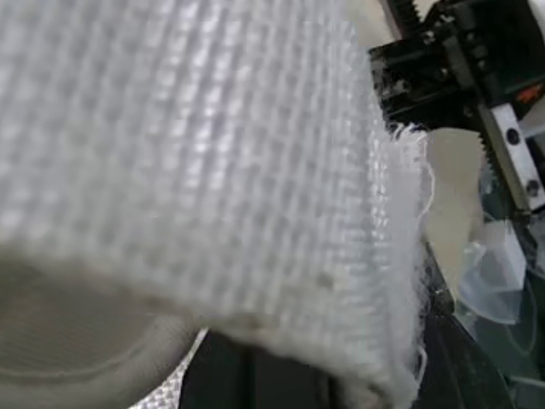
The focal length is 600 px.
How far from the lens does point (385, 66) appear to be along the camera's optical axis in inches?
8.21

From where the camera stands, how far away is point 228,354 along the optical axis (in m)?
0.069

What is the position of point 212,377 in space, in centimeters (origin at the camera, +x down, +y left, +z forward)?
(1.9, 0.7, 6.7)

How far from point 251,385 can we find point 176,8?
39mm

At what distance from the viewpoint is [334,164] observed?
58 millimetres

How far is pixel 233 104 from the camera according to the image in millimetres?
52

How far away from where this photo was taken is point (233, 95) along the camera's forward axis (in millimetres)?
52

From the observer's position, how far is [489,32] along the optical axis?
20.1 cm

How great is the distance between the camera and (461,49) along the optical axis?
0.669ft

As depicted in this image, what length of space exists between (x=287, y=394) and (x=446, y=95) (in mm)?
168

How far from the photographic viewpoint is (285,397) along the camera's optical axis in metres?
0.063

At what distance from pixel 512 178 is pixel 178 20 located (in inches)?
7.35

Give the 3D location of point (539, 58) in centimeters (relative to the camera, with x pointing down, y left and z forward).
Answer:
(-5.0, -9.1, 20.4)

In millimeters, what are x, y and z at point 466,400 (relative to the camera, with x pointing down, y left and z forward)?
(21, -20, 63)

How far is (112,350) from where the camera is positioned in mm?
85
